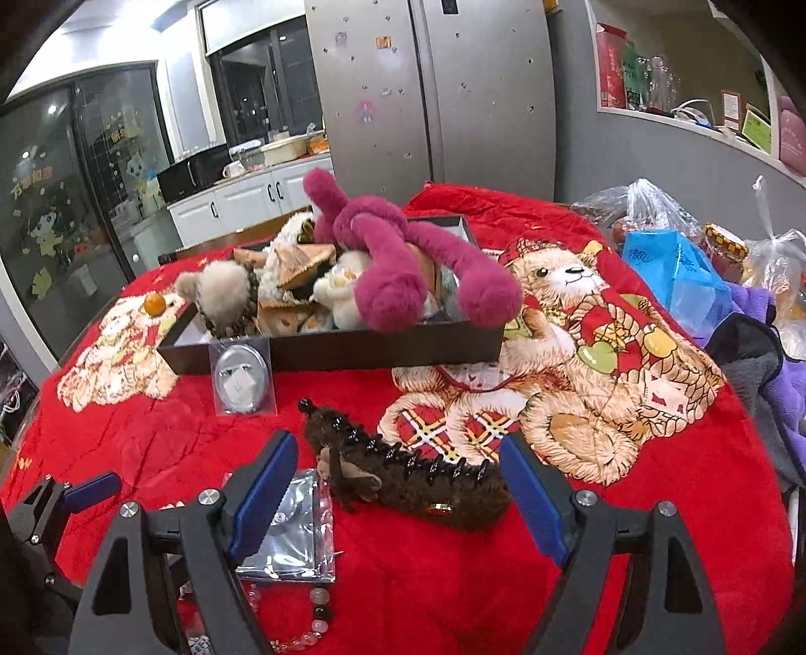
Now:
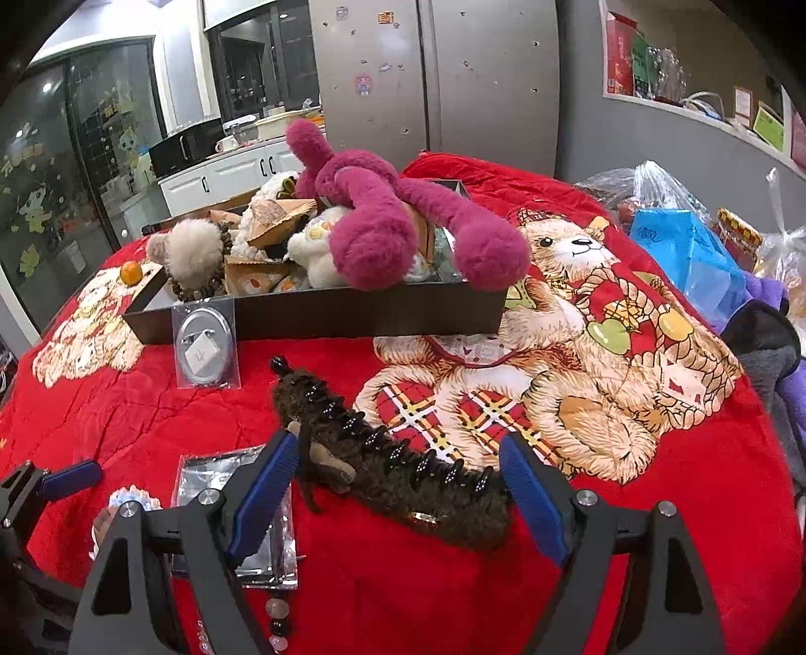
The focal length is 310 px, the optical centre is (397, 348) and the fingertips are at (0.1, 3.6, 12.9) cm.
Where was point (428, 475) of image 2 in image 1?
[439, 473]
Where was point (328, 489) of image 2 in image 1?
[359, 497]
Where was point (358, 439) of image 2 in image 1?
[380, 454]
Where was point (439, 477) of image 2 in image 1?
[448, 473]
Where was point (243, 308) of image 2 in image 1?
[277, 346]
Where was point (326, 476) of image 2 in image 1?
[357, 487]
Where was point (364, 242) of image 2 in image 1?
[384, 295]
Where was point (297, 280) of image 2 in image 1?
[322, 318]
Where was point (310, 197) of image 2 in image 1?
[328, 242]
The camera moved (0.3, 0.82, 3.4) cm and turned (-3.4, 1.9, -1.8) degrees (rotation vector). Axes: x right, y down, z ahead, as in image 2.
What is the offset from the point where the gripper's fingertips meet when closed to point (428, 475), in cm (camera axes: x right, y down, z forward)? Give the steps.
In image 1: (439, 473)
Lens distortion: too large to triangulate
Depth ≈ 11.3 cm
Right of the camera ≈ 1.2 cm
Down from the camera ≈ 5.0 cm
Offset = (right, down, depth) - fingertips = (1.2, 5.0, 11.3) - (0.1, 3.6, 12.9) = (1.1, 1.4, -1.6) cm
Would the fingertips close on that exact spot? yes
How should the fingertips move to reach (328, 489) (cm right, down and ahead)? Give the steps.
In image 1: (359, 497)
Lens distortion: too large to triangulate
Depth ≈ 13.2 cm
Right of the camera ≈ -3.2 cm
Down from the camera ≈ 6.6 cm
Offset = (right, down, depth) - fingertips = (-3.2, 6.6, 13.2) - (0.1, 3.6, 12.9) = (-3.3, 3.0, 0.3) cm
Would the fingertips close on that exact spot? no
